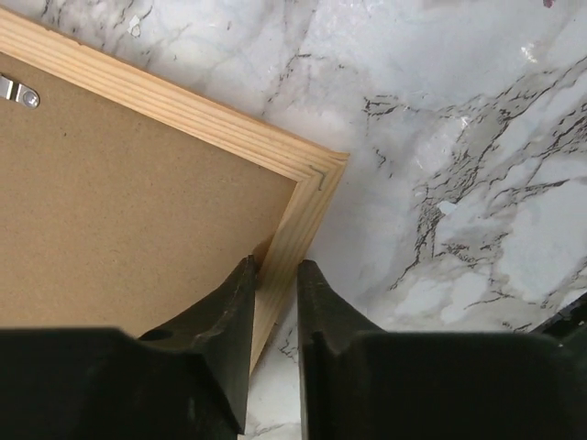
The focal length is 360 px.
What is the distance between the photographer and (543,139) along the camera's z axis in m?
0.14

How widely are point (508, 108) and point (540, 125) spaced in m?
0.01

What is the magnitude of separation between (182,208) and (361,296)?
9.0cm

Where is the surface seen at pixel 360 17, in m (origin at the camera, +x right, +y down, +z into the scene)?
(0.025, -0.078, 0.134)

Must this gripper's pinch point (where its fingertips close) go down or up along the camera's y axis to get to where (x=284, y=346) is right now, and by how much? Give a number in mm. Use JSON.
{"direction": "down", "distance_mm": 42}

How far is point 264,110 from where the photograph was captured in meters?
0.15

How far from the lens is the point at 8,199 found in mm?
156

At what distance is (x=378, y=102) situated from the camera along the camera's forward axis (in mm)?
142

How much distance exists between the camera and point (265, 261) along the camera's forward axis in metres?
0.16

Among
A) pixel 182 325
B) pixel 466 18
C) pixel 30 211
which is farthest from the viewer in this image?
pixel 30 211

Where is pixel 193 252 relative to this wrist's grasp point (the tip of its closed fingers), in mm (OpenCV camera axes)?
(-39, -6, 11)

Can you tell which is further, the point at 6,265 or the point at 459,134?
the point at 6,265

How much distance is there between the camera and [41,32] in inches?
5.26

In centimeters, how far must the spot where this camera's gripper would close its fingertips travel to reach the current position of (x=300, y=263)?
0.9

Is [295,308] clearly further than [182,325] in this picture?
Yes

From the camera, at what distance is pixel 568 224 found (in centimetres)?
14.9

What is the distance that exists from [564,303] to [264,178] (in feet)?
0.47

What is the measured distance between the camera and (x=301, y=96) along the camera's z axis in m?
0.14

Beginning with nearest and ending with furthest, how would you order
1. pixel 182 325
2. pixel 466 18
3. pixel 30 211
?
pixel 182 325 < pixel 466 18 < pixel 30 211

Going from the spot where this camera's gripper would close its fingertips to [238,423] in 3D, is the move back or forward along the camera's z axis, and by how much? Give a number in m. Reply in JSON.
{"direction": "back", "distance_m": 0.047}

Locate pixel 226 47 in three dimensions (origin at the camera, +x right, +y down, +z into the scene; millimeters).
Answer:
(-28, -70, 141)

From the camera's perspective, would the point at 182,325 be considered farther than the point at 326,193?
No

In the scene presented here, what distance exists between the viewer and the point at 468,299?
6.40 inches

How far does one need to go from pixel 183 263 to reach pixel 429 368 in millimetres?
145

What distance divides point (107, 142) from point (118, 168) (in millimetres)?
11

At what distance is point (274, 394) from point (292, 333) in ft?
0.13

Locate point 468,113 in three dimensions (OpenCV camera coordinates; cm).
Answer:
(6.8, -4.4, 14.1)
